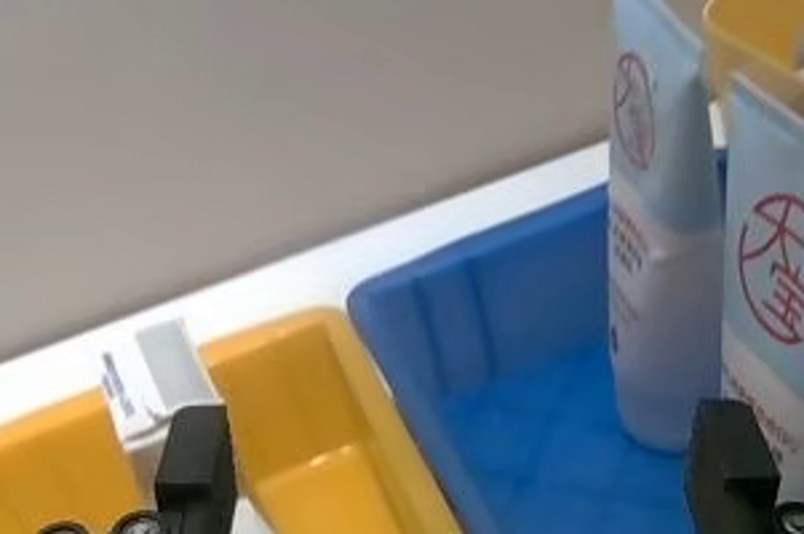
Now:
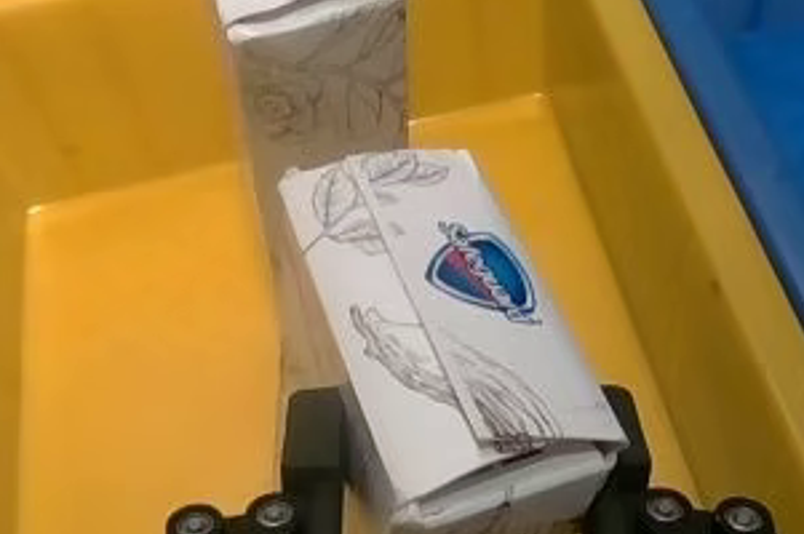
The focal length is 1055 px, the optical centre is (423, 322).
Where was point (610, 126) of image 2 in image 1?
[382, 459]
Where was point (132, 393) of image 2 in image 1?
out of view
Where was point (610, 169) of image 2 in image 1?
[390, 486]
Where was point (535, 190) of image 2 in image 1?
[358, 510]
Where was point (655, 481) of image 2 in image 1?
out of view
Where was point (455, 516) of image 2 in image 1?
out of view
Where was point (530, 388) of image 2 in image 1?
out of view
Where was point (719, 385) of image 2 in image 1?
out of view
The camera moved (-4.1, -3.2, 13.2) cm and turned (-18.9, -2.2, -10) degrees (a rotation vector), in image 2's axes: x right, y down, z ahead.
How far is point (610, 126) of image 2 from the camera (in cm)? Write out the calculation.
Same point in image 1: (382, 459)
Lens distortion: small
Corrected for the turn = (382, 459) rotated by (18.9, 2.2, 10) degrees = (430, 103)
Disparity in x = 430 − 610 = -180 px
Pixels from centre = 430 − 423 = 7 px
Depth = (focal length × move right − pixels from centre × move ahead) / disparity = (1055 × (-4.1) − 7 × 13.2) / (-180) = (-4325.5 − 92.4) / (-180) = -4417.9 / (-180) = 24.5 cm
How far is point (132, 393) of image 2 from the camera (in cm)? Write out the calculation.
Same point in image 1: out of view, so can't triangulate
Estimated depth ≈ 26.5 cm
